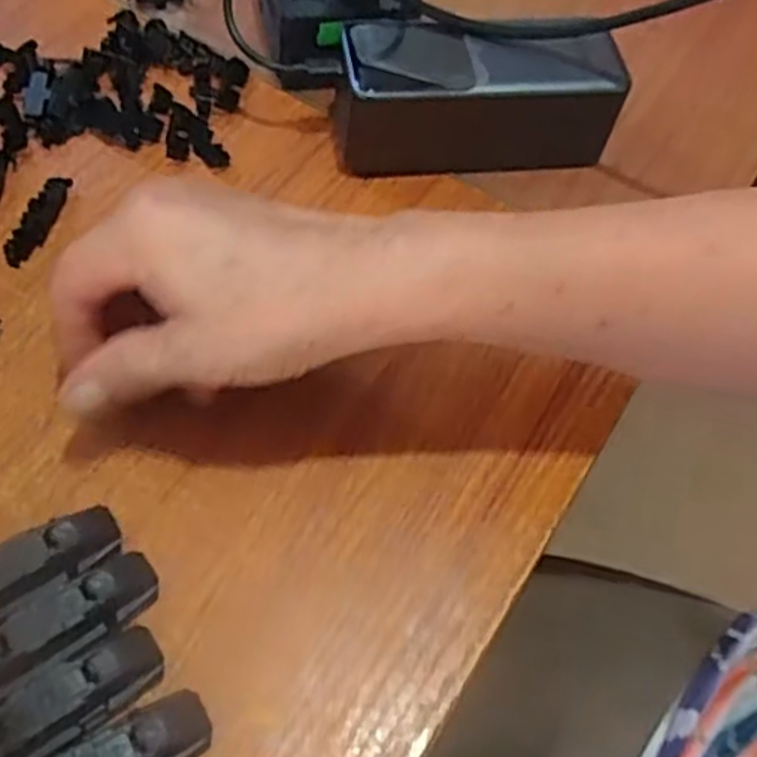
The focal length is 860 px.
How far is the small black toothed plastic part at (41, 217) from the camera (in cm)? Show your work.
Opposite edges: (62, 177), (11, 267)
Actual size ≈ 4.7 cm
Apparent size = sqrt((62 - 11)^2 + (267 - 177)^2) = 103 px
Depth = focal length * actual size / apparent size = 860 * 4.7 / 103 = 39.2 cm
